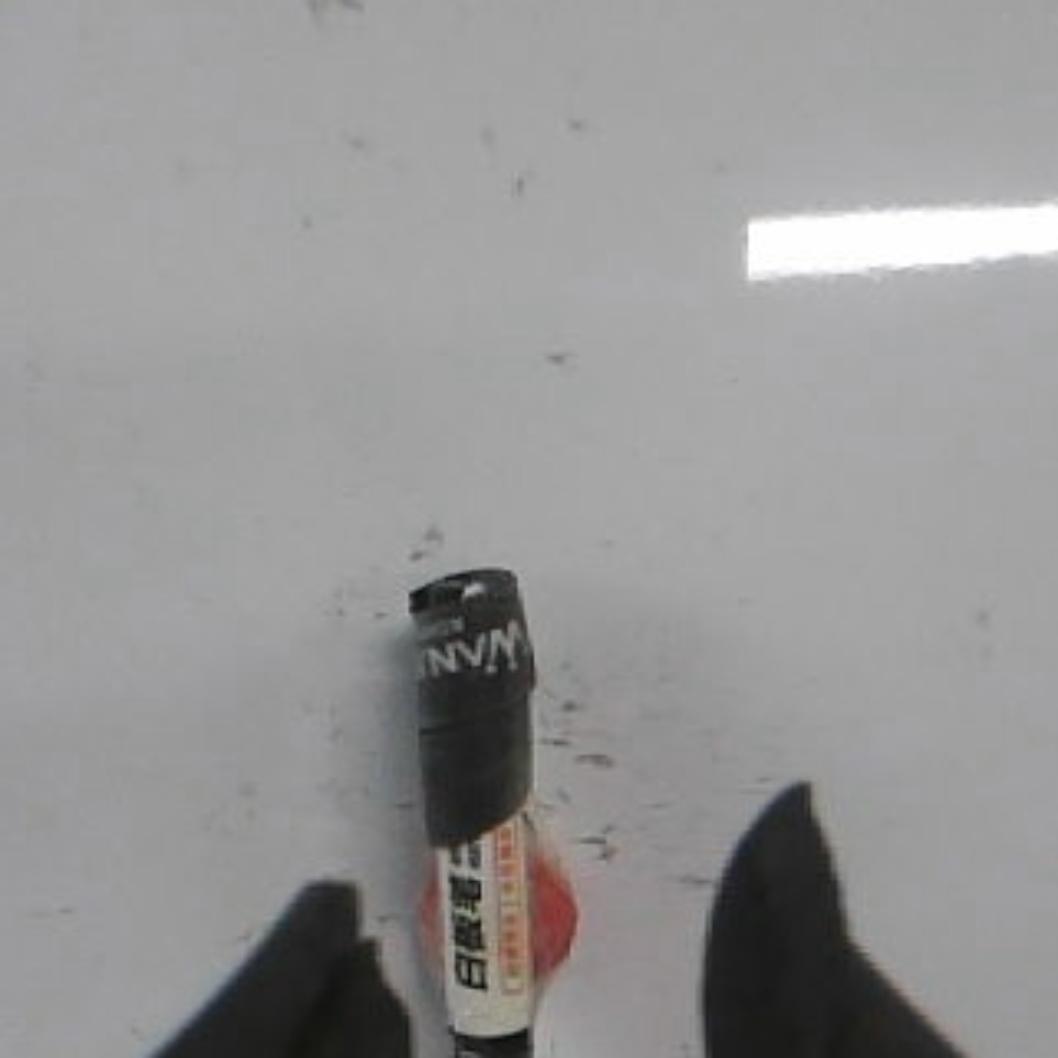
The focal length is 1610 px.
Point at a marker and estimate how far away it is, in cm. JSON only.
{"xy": [469, 614], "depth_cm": 26.6}
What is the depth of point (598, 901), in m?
0.304
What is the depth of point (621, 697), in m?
0.296
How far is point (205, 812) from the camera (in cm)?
30.3
